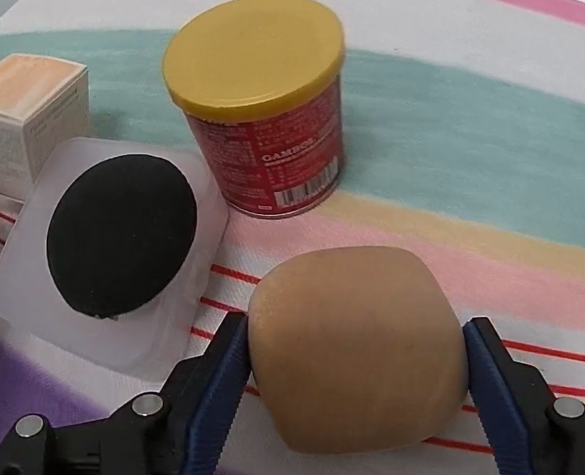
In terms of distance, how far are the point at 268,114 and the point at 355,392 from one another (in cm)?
7.5

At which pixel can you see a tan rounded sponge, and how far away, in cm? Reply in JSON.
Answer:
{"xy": [359, 351], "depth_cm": 10.3}

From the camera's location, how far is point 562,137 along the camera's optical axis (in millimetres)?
158

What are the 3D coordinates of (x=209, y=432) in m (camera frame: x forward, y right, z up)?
(0.081, -0.019, -0.041)

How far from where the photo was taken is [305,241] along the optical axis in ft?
0.499

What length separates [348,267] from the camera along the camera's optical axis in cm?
12.0

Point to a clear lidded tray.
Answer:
[119,228]

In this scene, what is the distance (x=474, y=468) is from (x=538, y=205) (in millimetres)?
102

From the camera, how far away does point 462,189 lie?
0.153 metres

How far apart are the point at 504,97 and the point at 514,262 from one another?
0.086 meters

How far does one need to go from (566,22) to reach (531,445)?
25.2cm

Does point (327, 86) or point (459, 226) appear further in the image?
point (459, 226)

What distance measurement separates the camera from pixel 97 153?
0.151 metres

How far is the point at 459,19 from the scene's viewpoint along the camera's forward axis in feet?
0.665

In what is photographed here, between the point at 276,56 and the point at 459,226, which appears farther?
the point at 459,226

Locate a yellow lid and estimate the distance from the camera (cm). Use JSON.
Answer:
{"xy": [255, 55], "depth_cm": 11.3}

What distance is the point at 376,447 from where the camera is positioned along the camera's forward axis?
0.327ft

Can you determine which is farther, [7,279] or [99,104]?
[99,104]

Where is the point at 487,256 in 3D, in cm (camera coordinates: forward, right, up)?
(14.0, 6.9, -0.7)

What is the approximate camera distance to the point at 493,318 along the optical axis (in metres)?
0.129
